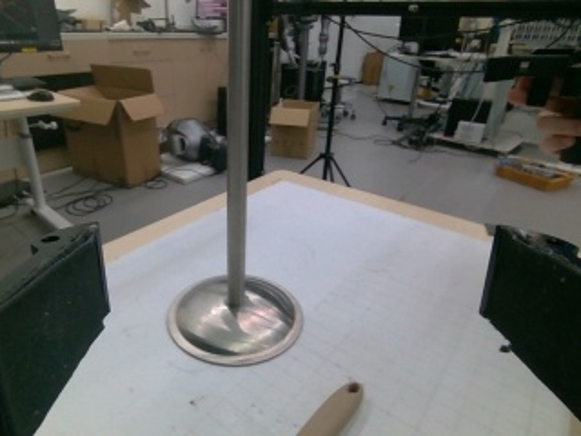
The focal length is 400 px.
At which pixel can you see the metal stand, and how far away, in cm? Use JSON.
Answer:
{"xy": [235, 315], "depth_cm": 42.9}

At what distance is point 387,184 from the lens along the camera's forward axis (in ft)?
8.749

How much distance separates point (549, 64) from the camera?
0.404m

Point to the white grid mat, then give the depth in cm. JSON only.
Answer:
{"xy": [414, 291], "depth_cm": 50.8}

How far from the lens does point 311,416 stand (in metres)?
0.327

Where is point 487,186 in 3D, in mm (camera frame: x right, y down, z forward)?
(1314, -214, 2769)

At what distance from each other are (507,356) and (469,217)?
2.017 meters

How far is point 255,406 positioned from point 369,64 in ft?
18.116

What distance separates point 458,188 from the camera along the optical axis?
2.684 metres

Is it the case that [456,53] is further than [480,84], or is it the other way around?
[456,53]

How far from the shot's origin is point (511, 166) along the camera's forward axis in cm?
299.3

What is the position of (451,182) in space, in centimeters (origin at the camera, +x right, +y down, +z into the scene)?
(107.9, -24.0, 277.2)

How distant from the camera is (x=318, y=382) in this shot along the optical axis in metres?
0.364

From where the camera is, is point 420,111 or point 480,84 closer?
point 480,84

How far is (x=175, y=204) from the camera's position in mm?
2107

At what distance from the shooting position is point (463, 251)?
0.615 metres

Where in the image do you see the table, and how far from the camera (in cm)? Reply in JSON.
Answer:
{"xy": [376, 237], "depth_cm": 63.4}

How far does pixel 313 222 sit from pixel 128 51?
8.475 feet

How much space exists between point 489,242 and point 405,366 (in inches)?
14.04

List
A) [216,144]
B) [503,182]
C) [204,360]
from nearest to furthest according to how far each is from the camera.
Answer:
[204,360], [216,144], [503,182]
